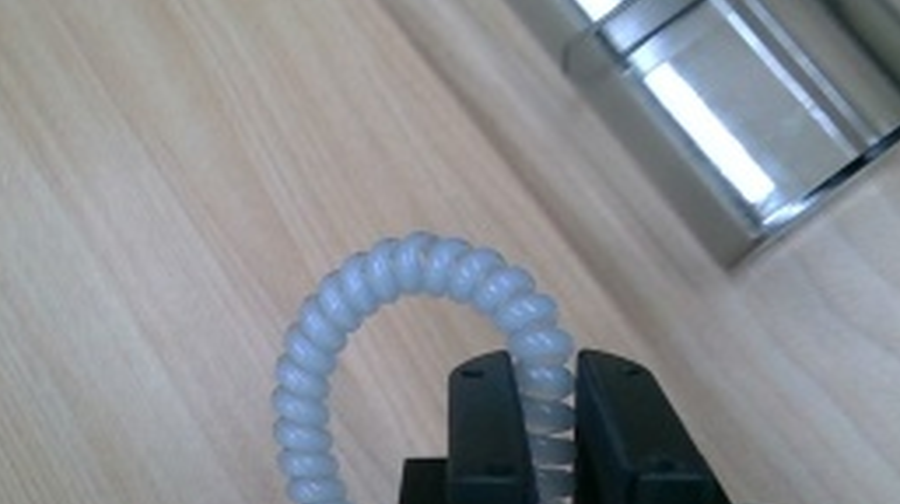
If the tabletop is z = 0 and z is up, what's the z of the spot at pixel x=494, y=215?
about 0 mm

